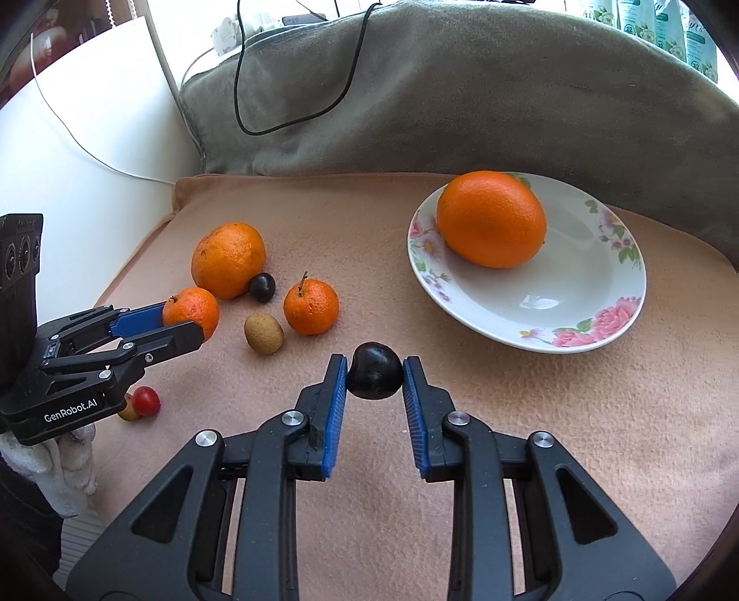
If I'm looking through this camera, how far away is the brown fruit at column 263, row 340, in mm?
175
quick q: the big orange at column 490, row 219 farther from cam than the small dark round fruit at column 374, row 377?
Yes.
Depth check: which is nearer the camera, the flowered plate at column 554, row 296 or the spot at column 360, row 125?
flowered plate at column 554, row 296
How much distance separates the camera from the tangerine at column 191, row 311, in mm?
146
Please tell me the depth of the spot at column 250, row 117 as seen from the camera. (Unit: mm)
285
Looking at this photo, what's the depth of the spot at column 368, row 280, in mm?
212
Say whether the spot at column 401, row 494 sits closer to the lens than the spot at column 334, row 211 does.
Yes.
